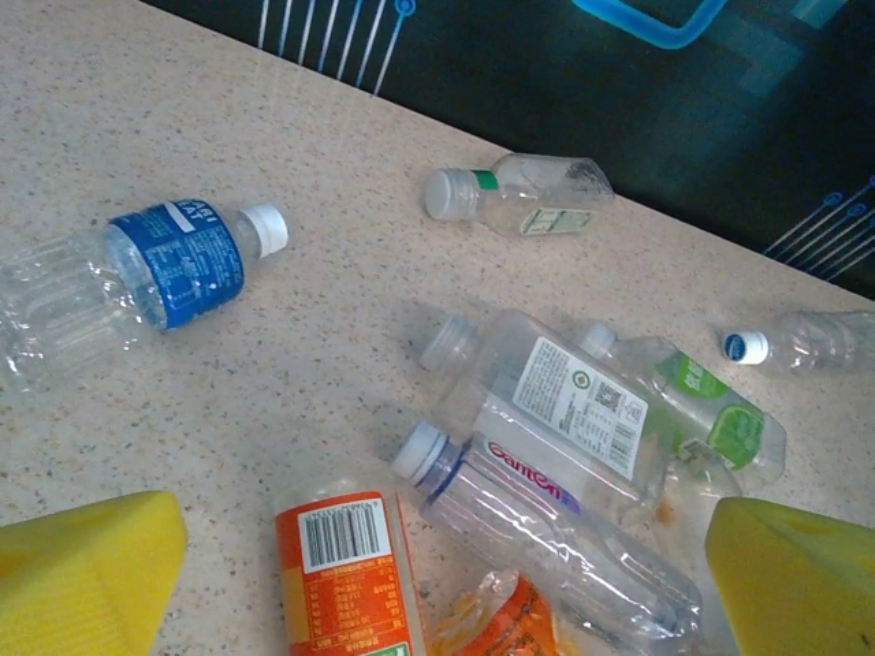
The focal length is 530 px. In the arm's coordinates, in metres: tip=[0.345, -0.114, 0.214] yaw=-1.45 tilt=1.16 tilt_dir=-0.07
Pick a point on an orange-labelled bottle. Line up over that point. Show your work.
Orange-labelled bottle: at (349, 574)
Going straight down, the gripper lands at: (282, 632)
Error right in the picture ≈ 0.020 m
Error up in the picture ≈ 0.020 m
Picture right, in the arm's axes = (cos(yaw), sin(yaw)) = (cos(-1.45), sin(-1.45)) = (0.121, -0.993)
Picture up, in the arm's axes = (-sin(yaw), cos(yaw)) = (0.993, 0.121)
Move = error right · picture right + error up · picture up = 0.020 · (0.121, -0.993) + 0.020 · (0.993, 0.121) = (0.022, -0.017) m
New position = tip + move = (0.345, -0.114) + (0.022, -0.017) = (0.367, -0.131) m
Length of the move = √(0.022² + (-0.017)²) = 0.028 m
Lined up already (within 0.02 m)? 0.028 ≥ 0.02, so no
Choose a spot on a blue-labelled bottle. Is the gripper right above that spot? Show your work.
Blue-labelled bottle: at (151, 267)
Going straight down, the gripper lands at: (282, 632)
Error right in the picture ≈ -0.094 m
Error up in the picture ≈ 0.145 m
Picture right, in the arm's axes = (cos(yaw), sin(yaw)) = (cos(-1.45), sin(-1.45)) = (0.121, -0.993)
Picture up, in the arm's axes = (-sin(yaw), cos(yaw)) = (0.993, 0.121)
Move = error right · picture right + error up · picture up = -0.094 · (0.121, -0.993) + 0.145 · (0.993, 0.121) = (0.133, 0.111) m
New position = tip + move = (0.345, -0.114) + (0.133, 0.111) = (0.478, -0.003) m
Length of the move = √(0.133² + 0.111²) = 0.173 m
Lined up (within 0.02 m)? 0.173 ≥ 0.02, so no
